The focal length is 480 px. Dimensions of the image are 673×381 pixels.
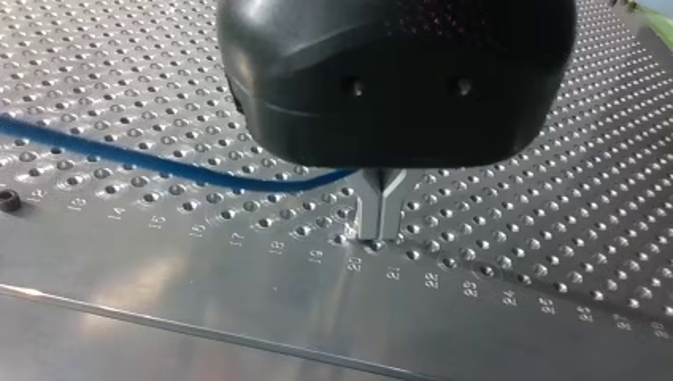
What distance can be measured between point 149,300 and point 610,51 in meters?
0.56

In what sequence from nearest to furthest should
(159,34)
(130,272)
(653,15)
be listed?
(130,272), (159,34), (653,15)

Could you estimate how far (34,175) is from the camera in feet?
0.82

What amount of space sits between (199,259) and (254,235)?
0.101 ft

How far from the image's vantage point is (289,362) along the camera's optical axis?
0.646 feet

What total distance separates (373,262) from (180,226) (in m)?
0.10

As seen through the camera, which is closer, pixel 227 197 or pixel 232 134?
pixel 227 197

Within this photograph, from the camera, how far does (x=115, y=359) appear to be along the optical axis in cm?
18.4

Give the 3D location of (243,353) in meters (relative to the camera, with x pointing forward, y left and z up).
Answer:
(0.196, 0.040, -0.060)

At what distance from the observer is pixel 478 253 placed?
0.27 m

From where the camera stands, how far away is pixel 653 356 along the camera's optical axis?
0.768 ft

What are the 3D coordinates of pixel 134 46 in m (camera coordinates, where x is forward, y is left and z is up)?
(0.361, 0.155, 0.118)

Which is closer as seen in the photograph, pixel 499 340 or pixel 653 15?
pixel 499 340

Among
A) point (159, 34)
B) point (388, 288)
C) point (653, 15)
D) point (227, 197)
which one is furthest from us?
point (653, 15)

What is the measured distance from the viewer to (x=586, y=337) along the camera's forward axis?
235 millimetres

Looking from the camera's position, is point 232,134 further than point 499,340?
Yes

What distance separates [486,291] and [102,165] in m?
0.21

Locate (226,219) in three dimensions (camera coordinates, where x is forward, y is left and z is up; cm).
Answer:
(25.0, 6.0, -0.7)

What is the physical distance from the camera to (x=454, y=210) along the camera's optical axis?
28.9cm

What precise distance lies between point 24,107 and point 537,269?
310mm

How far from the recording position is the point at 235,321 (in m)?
0.21

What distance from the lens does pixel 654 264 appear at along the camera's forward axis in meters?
0.29

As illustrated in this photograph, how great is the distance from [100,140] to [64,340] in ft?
0.43
